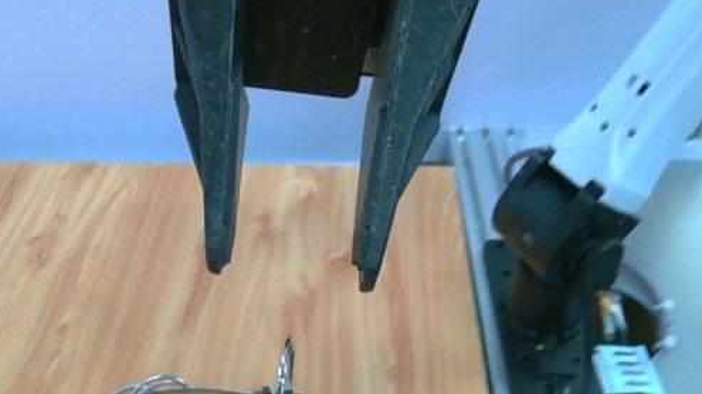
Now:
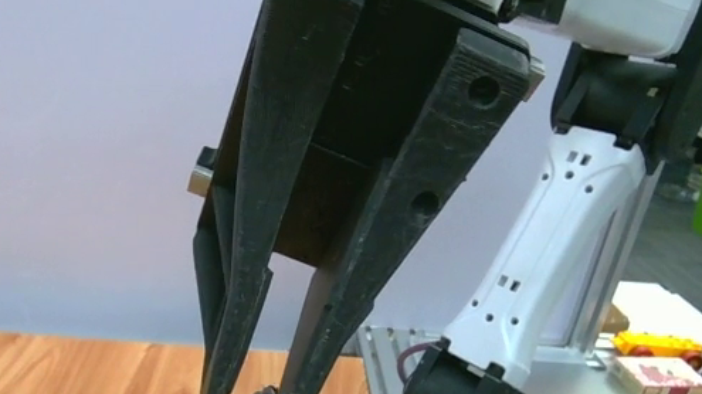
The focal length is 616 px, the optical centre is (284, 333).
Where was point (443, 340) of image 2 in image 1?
[548, 149]
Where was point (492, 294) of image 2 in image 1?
[615, 97]
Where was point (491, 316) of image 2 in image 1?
[606, 125]
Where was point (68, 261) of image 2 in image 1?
[133, 79]
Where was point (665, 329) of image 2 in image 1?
out of view
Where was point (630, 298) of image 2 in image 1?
out of view
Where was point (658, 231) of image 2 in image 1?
out of view
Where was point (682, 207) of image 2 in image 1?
out of view
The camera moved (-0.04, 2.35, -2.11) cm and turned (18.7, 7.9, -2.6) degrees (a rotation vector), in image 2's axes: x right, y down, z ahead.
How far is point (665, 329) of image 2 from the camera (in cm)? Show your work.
Same point in image 1: out of view, so can't triangulate
Depth by eye: about 87.5 cm
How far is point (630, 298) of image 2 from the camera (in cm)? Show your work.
Same point in image 1: out of view, so can't triangulate
Depth by eye: about 97.2 cm
